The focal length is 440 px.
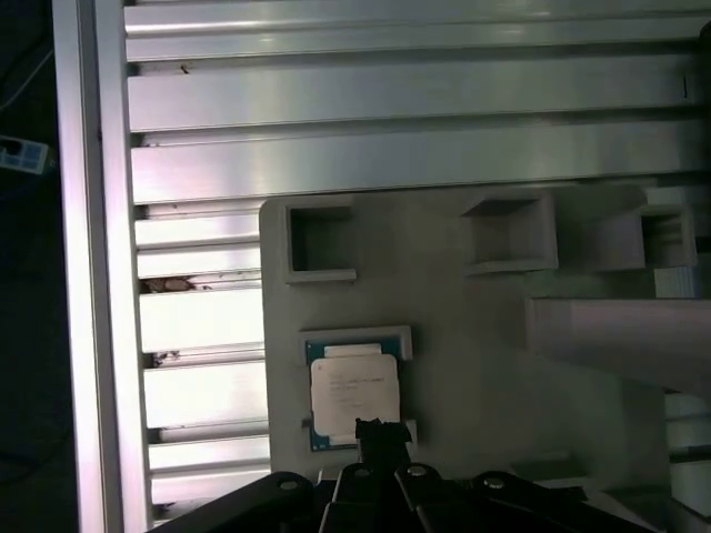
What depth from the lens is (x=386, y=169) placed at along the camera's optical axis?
24.4cm

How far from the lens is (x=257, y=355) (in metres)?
0.236

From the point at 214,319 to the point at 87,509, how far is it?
0.118m

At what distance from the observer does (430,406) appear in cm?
23.4

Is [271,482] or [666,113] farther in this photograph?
[666,113]

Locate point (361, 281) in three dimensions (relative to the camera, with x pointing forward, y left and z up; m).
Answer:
(0.234, -0.003, -0.005)

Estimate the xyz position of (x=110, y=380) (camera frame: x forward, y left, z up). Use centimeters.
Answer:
(23.3, 13.1, -5.8)

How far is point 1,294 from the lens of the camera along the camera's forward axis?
1004 mm

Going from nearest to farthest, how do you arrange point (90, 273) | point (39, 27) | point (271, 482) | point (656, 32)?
point (271, 482) → point (90, 273) → point (656, 32) → point (39, 27)

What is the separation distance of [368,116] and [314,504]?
7.88 inches

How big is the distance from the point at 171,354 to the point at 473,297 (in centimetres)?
16.6

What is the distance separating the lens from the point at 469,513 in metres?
0.093

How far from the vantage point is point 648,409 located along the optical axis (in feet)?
0.795

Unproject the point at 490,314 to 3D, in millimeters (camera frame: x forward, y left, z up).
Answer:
(238, -73, -23)

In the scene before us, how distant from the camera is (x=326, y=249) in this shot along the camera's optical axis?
234mm

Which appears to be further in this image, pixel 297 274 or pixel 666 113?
pixel 666 113

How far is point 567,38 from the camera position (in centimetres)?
25.4

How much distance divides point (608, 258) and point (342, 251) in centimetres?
13.7

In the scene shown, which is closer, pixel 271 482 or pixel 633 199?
pixel 271 482

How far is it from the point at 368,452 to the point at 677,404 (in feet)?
0.705

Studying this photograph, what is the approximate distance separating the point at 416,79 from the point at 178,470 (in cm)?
25.1

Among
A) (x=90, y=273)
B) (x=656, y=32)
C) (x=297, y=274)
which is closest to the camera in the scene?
(x=297, y=274)

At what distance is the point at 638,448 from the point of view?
24.1 cm
